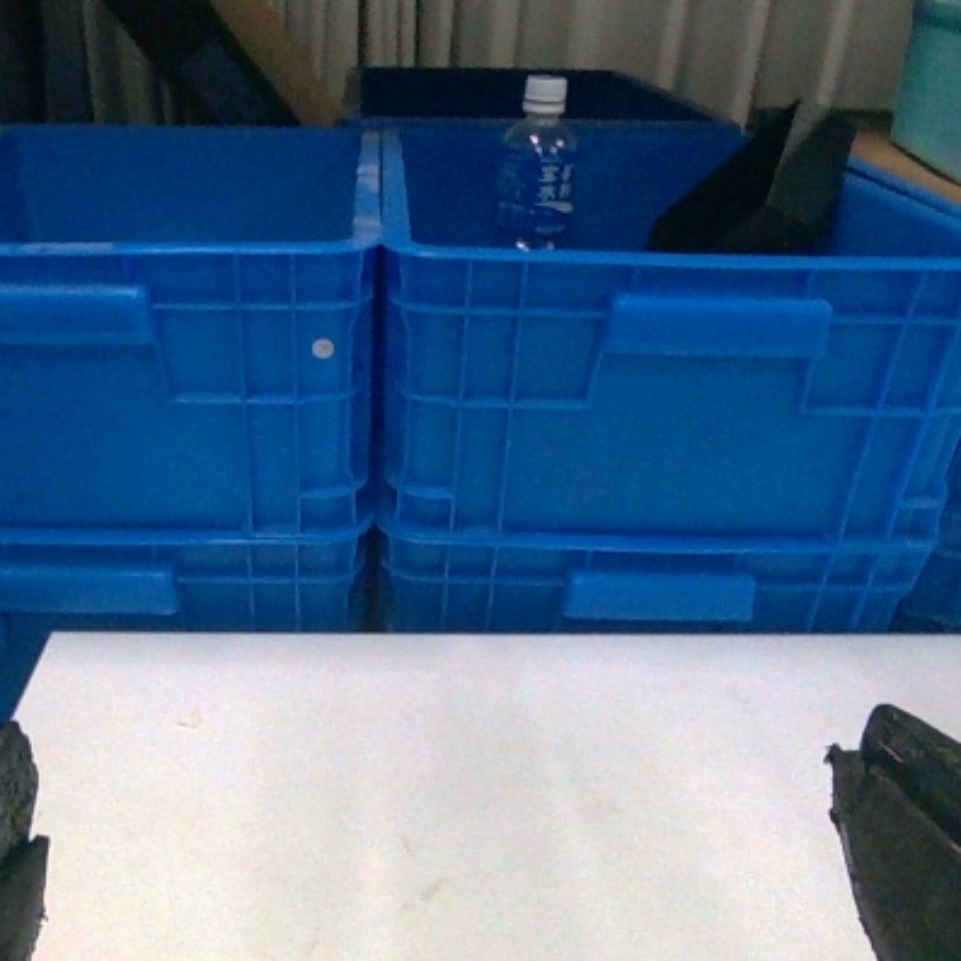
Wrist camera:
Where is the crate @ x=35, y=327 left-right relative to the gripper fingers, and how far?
Left by 160 mm
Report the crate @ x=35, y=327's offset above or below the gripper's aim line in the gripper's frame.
Down by 77 mm
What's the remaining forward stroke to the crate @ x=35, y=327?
369 mm
